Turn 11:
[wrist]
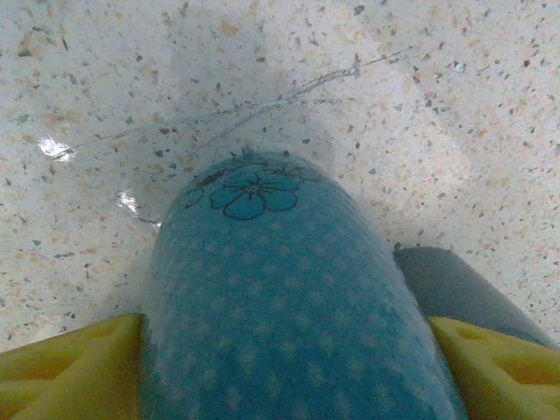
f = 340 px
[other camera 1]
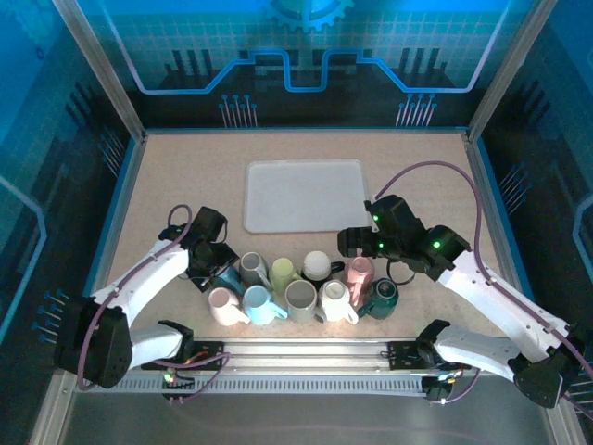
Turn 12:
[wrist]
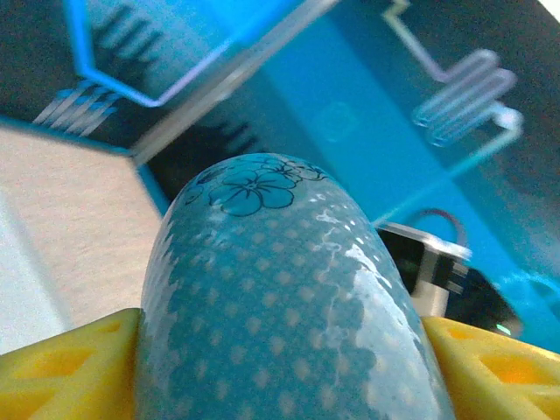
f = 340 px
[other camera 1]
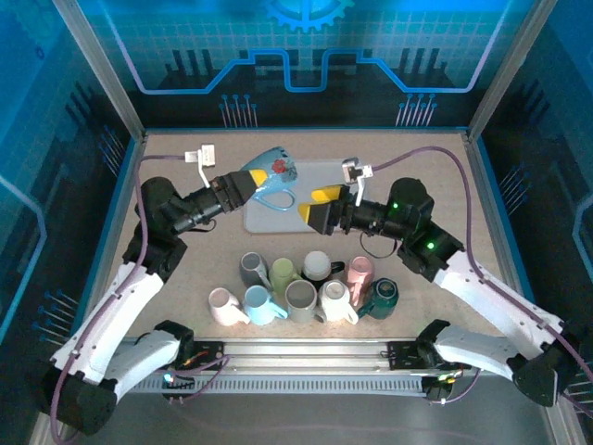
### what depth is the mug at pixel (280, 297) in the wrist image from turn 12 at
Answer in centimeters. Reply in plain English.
The camera depth at the mug at pixel (280, 297) in the wrist image from turn 12 is 6.5 cm.

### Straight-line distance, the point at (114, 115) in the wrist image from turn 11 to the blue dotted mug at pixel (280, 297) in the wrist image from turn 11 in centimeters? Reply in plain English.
The segment joining the point at (114, 115) in the wrist image from turn 11 and the blue dotted mug at pixel (280, 297) in the wrist image from turn 11 has a length of 8.7 cm.

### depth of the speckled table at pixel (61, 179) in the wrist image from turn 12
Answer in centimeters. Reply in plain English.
From where the picture was taken, the speckled table at pixel (61, 179) in the wrist image from turn 12 is about 62.3 cm away.

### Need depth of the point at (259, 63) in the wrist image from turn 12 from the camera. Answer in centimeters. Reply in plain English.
The distance from the camera to the point at (259, 63) in the wrist image from turn 12 is 83.9 cm.

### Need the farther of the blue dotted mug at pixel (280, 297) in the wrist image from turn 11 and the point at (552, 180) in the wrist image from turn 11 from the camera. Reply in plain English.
Of the blue dotted mug at pixel (280, 297) in the wrist image from turn 11 and the point at (552, 180) in the wrist image from turn 11, the camera is farther from the point at (552, 180) in the wrist image from turn 11.

